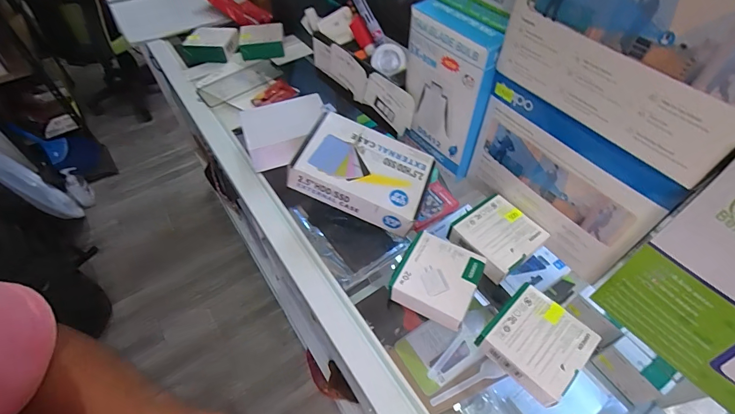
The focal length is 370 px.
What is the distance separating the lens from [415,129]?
472mm

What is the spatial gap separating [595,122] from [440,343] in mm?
412

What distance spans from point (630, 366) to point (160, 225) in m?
1.72

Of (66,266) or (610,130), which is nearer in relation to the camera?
(610,130)

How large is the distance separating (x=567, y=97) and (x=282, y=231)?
0.32 metres

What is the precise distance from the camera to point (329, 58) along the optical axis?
0.55 m

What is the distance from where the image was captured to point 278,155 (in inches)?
18.61

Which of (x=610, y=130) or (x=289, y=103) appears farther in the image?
(x=289, y=103)

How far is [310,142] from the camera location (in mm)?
415

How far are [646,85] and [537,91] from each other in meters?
0.09

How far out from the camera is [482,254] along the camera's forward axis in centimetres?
37.9

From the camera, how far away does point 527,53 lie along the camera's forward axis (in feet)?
1.02

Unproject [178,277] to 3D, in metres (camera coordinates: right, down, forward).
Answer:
(-0.789, 0.292, 1.520)

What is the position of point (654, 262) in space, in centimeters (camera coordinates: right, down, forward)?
(23.2, 4.5, 29.5)

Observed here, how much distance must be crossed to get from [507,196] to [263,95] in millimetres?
391

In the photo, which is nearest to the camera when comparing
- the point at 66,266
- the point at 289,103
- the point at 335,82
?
the point at 289,103

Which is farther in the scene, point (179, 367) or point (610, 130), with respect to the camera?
point (179, 367)

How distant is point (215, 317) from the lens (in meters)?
1.44

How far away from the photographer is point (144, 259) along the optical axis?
5.082 ft

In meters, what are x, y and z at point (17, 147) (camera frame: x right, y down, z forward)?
(-1.498, -0.253, 1.561)

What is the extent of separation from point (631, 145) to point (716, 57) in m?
0.08

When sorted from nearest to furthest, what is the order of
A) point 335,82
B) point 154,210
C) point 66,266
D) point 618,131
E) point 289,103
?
point 618,131, point 289,103, point 335,82, point 66,266, point 154,210

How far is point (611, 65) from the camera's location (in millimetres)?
260
